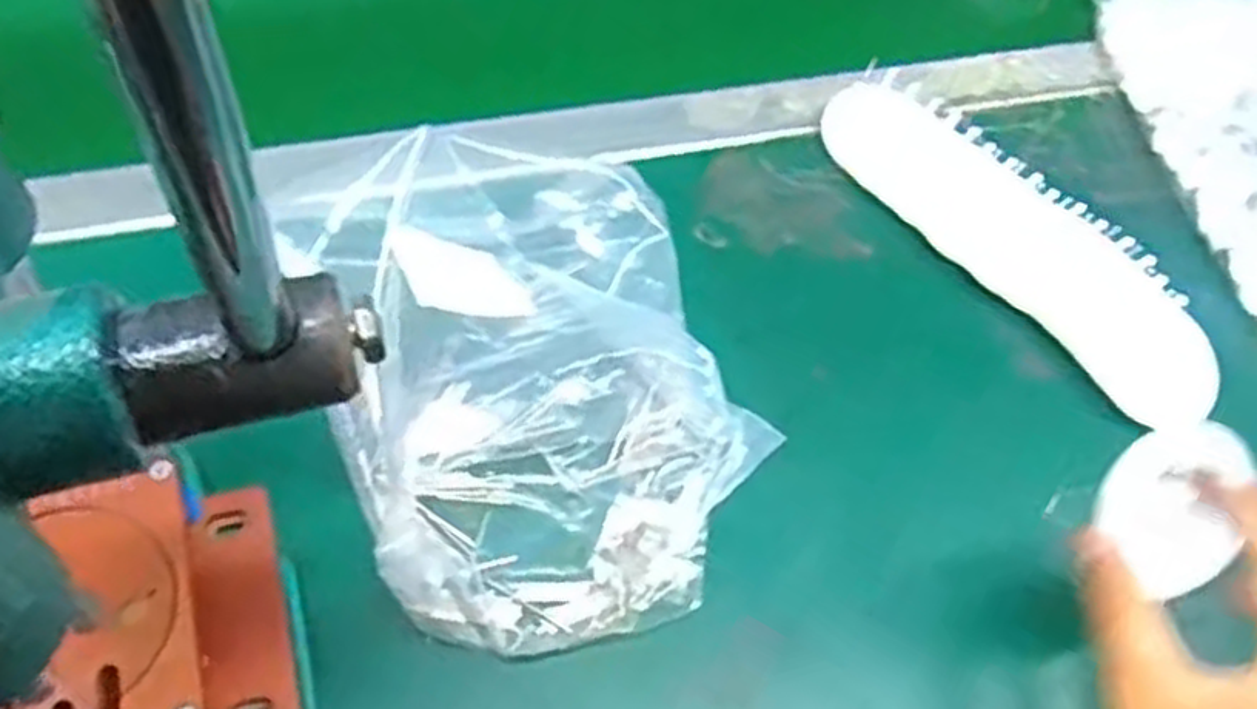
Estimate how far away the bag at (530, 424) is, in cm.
44.4
